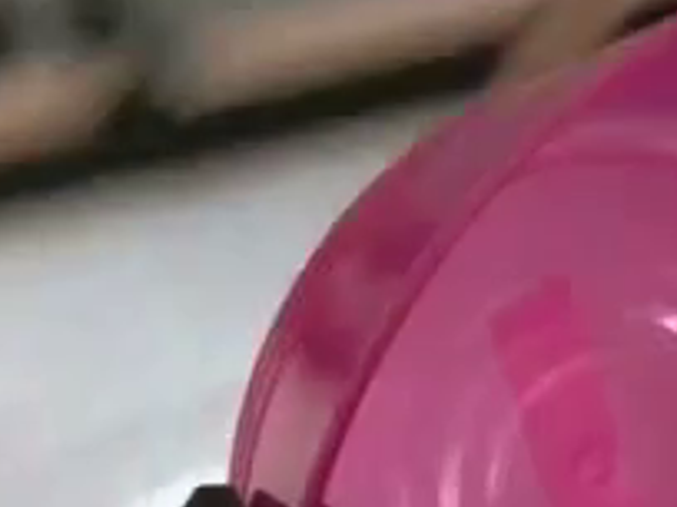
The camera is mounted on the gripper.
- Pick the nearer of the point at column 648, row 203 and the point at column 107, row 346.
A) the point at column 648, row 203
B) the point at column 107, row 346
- A)
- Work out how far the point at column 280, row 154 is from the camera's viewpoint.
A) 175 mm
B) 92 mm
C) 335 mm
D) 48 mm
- C)
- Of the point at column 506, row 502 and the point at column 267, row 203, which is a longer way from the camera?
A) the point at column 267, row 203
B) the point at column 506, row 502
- A)
